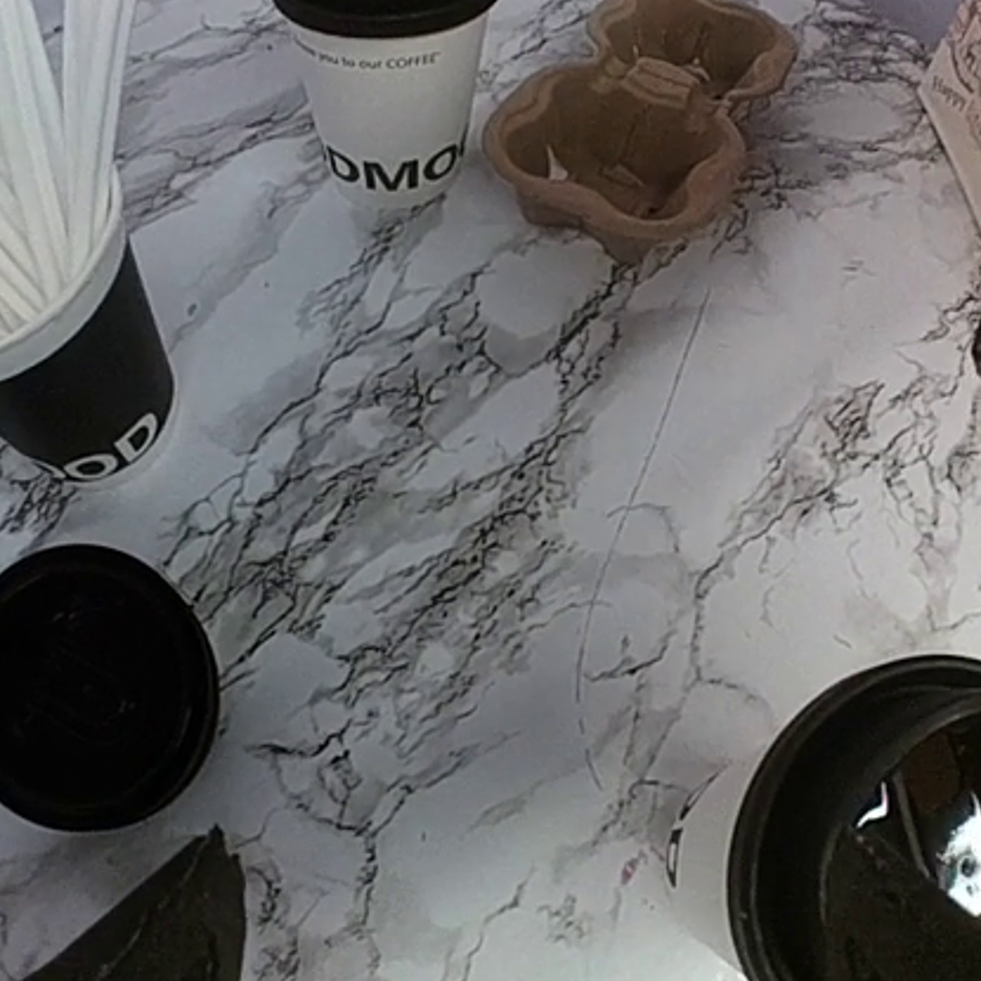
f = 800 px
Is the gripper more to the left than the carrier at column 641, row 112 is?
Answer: Yes
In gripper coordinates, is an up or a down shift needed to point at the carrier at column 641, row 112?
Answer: up
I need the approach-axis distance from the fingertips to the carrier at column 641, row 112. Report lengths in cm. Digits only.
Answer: 31.8
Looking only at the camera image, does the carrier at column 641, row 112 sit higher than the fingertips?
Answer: Yes
